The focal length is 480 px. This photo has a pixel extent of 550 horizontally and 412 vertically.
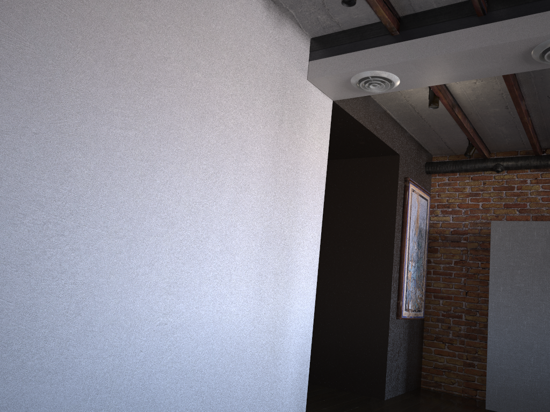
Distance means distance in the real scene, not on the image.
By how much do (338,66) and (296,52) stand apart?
299mm

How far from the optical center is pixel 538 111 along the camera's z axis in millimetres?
4254

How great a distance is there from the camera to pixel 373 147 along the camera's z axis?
4752mm

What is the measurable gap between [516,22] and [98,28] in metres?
2.18

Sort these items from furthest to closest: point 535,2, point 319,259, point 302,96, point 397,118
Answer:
point 319,259 > point 397,118 > point 302,96 > point 535,2

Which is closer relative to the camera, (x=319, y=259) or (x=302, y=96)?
(x=302, y=96)

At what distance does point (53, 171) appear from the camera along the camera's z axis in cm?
181

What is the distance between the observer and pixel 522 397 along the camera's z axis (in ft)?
13.9

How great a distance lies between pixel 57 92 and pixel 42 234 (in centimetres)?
54

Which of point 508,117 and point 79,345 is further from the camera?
point 508,117

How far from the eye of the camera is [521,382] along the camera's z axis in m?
4.28

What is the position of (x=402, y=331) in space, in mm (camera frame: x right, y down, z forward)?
(1321, 1272, 4932)

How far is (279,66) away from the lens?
3071mm

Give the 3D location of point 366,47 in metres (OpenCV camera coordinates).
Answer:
(0.60, -1.06, 3.13)

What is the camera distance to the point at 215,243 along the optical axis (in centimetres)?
256

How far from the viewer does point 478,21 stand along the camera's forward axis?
108 inches

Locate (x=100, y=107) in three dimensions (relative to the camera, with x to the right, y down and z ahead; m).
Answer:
(-0.72, -0.42, 1.97)

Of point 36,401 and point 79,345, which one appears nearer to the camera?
point 36,401

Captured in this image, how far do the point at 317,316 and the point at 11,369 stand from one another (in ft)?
12.2

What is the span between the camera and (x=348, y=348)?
481cm

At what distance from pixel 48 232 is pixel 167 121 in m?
0.78

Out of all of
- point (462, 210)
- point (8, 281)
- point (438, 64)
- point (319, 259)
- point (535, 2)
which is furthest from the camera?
point (462, 210)

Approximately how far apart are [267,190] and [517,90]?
221 centimetres
